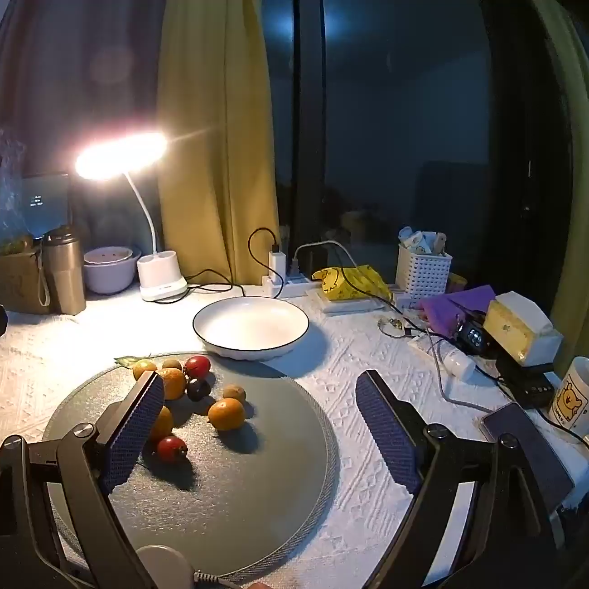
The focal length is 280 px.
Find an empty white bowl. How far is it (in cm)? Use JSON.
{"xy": [250, 326], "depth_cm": 45.3}
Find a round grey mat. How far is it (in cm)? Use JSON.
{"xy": [245, 489], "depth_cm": 19.6}
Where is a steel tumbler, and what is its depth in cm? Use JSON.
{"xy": [65, 271], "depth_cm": 42.1}
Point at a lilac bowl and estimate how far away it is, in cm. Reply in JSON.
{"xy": [110, 267], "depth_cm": 50.7}
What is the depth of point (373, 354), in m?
0.38
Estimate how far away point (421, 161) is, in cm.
60.4
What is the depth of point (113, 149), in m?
0.36
